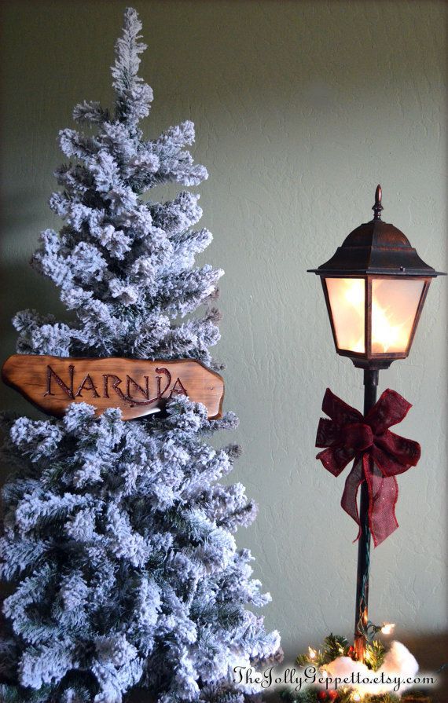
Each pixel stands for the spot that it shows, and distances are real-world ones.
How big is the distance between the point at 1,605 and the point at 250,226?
41.0 inches

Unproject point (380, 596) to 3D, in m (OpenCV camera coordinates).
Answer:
(0.40, 0.63, 1.55)

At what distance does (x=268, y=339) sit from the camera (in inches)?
60.0

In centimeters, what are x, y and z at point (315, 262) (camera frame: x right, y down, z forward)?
(23, -22, 152)

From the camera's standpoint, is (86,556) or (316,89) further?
(316,89)

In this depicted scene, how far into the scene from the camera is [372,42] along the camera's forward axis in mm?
1487

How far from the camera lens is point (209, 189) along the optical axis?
1490 mm

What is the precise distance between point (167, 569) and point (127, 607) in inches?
3.8

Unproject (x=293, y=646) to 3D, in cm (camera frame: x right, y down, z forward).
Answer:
(18, 76, 154)

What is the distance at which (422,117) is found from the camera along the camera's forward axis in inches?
59.0

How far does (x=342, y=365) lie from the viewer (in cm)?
153

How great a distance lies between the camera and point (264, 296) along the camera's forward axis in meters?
1.51

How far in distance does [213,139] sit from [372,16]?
1.62 ft

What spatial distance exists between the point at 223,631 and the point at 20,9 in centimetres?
149

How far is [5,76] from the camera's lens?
1467 millimetres

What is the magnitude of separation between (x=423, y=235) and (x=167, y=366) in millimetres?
769

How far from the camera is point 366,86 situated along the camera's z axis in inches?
58.8

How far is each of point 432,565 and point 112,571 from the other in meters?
0.87

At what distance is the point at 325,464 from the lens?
4.02 feet

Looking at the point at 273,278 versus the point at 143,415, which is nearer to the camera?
the point at 143,415

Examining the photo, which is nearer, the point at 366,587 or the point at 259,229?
the point at 366,587
